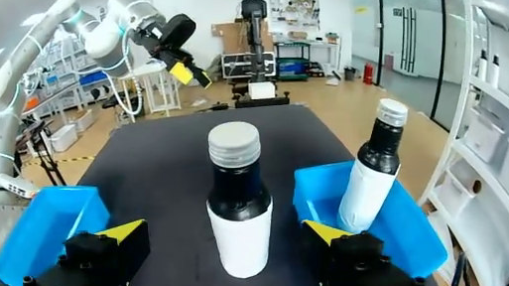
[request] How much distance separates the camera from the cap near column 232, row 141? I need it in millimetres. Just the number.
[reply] 152
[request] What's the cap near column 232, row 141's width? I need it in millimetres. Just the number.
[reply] 38
